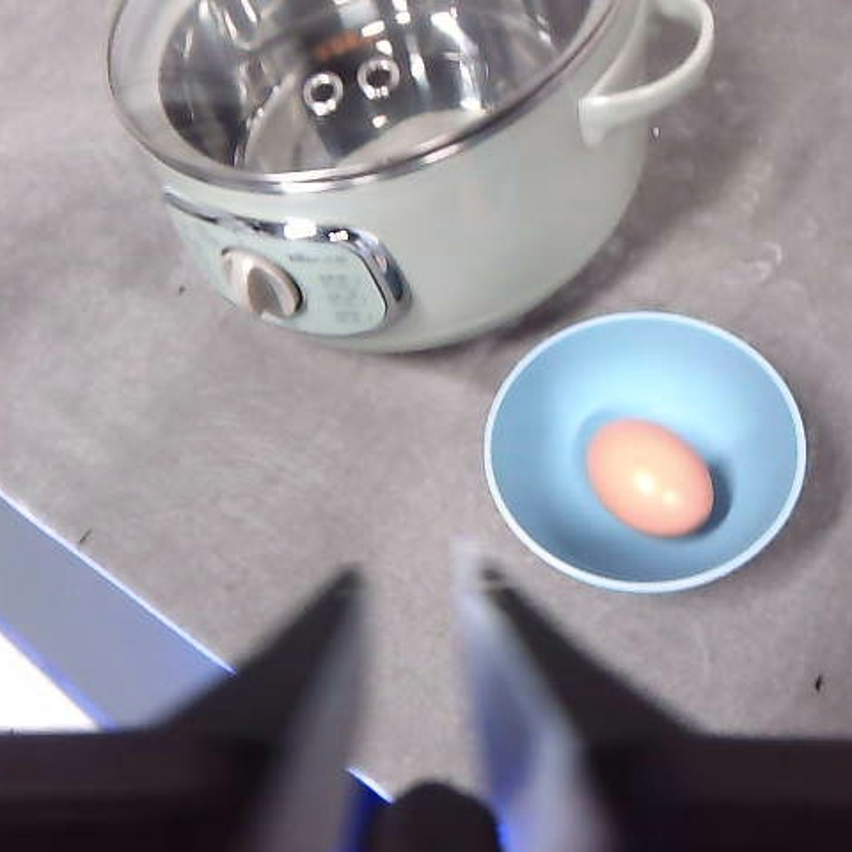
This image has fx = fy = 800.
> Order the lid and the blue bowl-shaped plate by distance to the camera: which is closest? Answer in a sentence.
The blue bowl-shaped plate is closer to the camera.
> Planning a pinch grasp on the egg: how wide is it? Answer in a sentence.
I'd say 0.057 metres.
